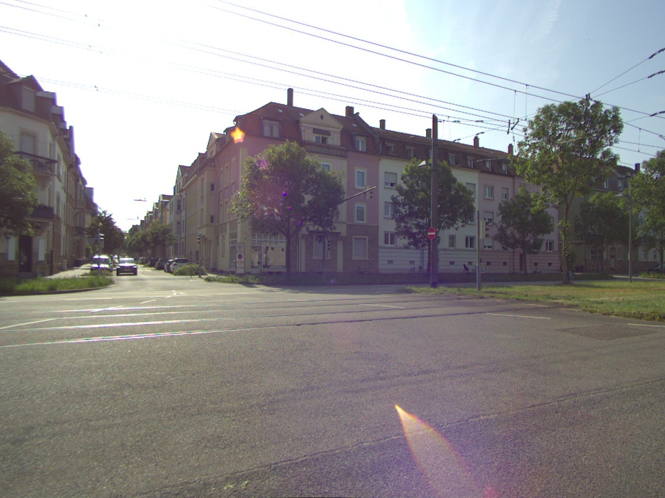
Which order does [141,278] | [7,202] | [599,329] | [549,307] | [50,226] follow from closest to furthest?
1. [599,329]
2. [549,307]
3. [7,202]
4. [141,278]
5. [50,226]

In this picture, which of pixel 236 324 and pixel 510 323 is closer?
pixel 236 324

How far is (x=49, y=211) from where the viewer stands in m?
30.6

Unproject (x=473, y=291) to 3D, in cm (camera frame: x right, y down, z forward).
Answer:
(582, 169, 1711)

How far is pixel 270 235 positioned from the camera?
1513 inches

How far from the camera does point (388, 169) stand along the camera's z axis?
147ft

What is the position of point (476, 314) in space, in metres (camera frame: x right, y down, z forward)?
(3.48, 1.54, 10.08)

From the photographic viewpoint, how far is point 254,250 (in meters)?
41.9

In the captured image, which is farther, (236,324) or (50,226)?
(50,226)

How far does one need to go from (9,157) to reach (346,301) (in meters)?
20.5

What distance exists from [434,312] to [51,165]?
3646cm

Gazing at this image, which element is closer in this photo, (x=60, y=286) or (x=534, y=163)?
(x=60, y=286)

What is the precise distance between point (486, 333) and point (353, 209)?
34.9 meters

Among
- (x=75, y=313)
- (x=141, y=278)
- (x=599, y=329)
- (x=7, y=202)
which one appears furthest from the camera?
(x=141, y=278)

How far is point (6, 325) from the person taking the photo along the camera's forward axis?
7.43 meters

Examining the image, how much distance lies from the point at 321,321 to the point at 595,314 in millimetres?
7195

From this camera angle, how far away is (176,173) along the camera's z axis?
72115mm

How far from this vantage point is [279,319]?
28.5ft

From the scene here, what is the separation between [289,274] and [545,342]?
2768 centimetres

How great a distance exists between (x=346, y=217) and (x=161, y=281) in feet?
67.3

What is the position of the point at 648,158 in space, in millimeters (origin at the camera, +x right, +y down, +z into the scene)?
(24089, -6640, 32165)

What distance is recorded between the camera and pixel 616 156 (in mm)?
25636

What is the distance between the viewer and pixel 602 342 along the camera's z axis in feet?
24.6
